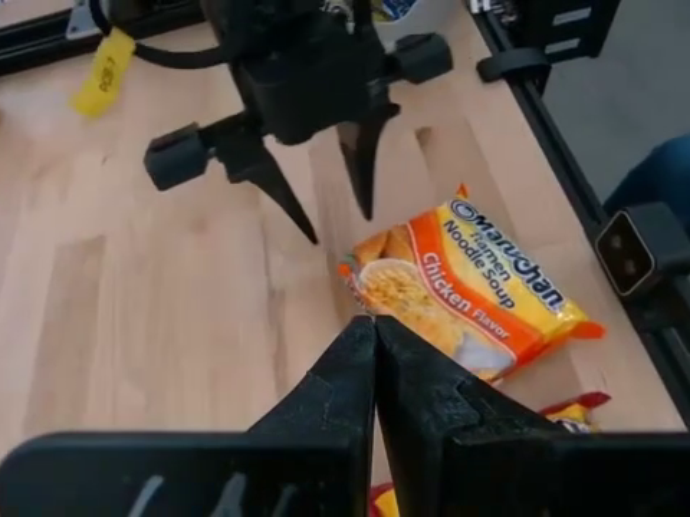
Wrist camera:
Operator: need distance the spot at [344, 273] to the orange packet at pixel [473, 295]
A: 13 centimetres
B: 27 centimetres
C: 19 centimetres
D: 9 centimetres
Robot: D
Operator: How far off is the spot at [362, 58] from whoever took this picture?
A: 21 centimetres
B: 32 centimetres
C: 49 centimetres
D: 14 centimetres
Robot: A
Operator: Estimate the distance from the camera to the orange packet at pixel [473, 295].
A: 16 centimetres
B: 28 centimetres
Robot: B
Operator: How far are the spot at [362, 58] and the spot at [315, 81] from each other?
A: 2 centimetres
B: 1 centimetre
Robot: A
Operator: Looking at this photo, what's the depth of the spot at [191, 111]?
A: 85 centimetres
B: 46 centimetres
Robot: B
